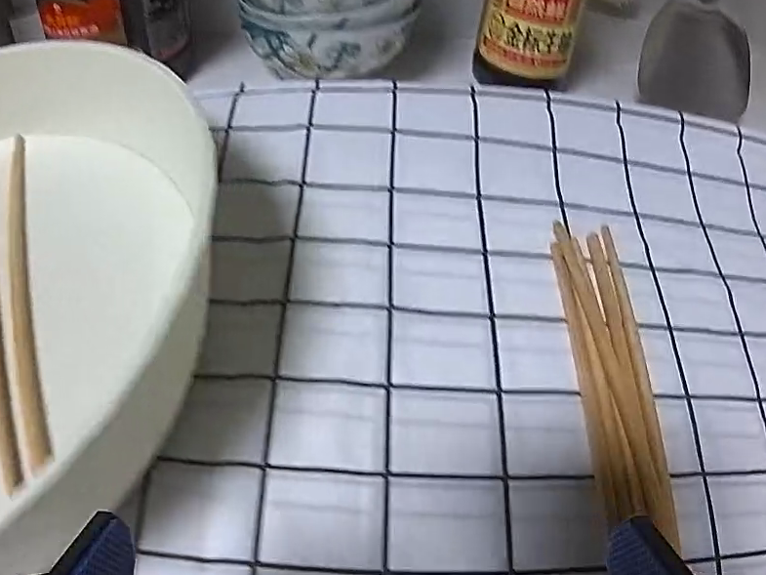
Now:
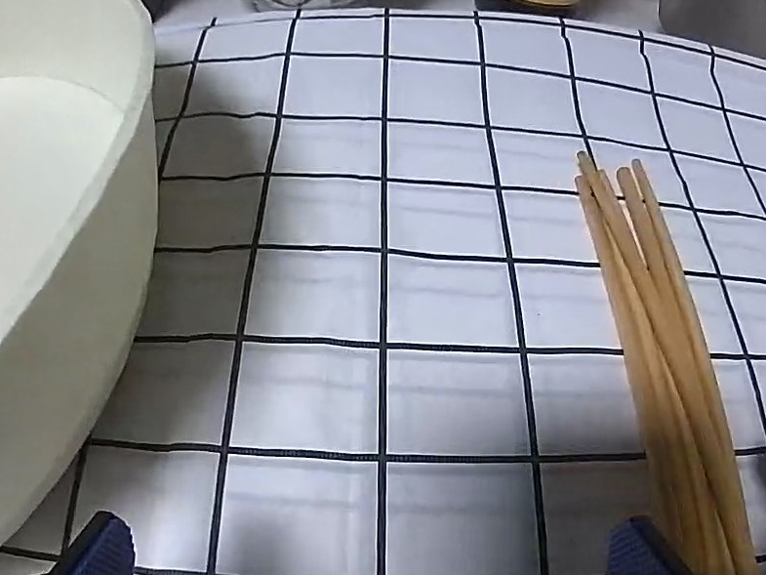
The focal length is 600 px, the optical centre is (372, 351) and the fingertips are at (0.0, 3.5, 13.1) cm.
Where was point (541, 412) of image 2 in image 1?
[512, 441]
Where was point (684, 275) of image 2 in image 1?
[637, 328]
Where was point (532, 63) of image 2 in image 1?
[519, 136]
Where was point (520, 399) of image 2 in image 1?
[496, 431]
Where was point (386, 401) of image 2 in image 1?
[390, 431]
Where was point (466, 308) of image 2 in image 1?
[456, 357]
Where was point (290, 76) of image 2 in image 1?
[311, 147]
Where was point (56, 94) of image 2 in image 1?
[108, 155]
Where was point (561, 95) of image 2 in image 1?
[543, 166]
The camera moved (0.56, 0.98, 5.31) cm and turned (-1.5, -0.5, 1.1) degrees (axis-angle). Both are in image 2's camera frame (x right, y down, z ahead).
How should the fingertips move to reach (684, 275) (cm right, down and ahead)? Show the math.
In image 1: (637, 328)
Lens distortion: too large to triangulate
Depth ≈ 22.0 cm
Right of the camera ≈ 12.8 cm
Down from the camera ≈ -3.1 cm
From the fingertips = (right, down, depth) − fingertips = (12.8, -3.1, 22.0) − (0.0, 3.5, 13.1) = (12.8, -6.6, 8.9) cm
Is that point where the fingertips would close? no
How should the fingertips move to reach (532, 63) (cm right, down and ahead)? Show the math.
In image 1: (519, 136)
Lens distortion: too large to triangulate
Depth ≈ 26.9 cm
Right of the camera ≈ 8.0 cm
Down from the camera ≈ -14.4 cm
From the fingertips = (right, down, depth) − fingertips = (8.0, -14.4, 26.9) − (0.0, 3.5, 13.1) = (8.0, -17.9, 13.8) cm
Is that point where the fingertips would close? no
